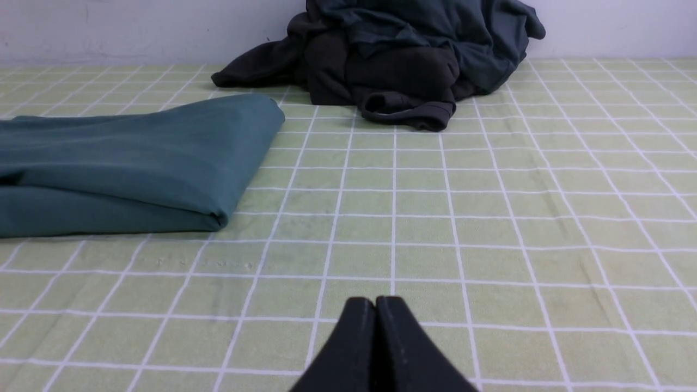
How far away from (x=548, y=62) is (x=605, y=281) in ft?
1.61

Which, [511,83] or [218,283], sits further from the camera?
[511,83]

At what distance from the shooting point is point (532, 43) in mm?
738

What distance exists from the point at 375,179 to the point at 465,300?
0.17m

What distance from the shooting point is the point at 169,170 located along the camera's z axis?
39.7 cm

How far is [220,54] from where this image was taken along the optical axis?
2.445ft

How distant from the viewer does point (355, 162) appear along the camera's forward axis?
495mm

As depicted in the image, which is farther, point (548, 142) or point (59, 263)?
point (548, 142)

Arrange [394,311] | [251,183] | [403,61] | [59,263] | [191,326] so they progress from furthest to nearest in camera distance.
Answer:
[403,61]
[251,183]
[59,263]
[191,326]
[394,311]

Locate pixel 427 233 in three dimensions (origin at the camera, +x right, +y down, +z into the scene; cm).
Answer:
(5.4, 2.3, 39.1)

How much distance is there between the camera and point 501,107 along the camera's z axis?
0.60 m

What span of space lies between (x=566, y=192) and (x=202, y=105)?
0.37 metres

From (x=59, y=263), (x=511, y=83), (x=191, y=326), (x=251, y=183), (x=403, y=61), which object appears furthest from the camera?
(x=511, y=83)

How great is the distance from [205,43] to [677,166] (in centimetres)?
62.5

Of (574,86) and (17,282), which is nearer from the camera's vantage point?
(17,282)

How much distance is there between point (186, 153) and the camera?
17.06 inches

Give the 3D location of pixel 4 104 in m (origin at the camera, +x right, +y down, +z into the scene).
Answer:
(-0.460, -0.131, 0.641)

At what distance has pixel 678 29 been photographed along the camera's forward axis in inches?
28.11

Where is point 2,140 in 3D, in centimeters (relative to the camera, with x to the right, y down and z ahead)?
(-34.5, -6.2, 47.9)

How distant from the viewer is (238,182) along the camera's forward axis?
16.99 inches

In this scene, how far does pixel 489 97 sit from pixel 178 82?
0.42 metres

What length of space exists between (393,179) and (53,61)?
0.61m

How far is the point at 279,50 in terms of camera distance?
64.4 centimetres
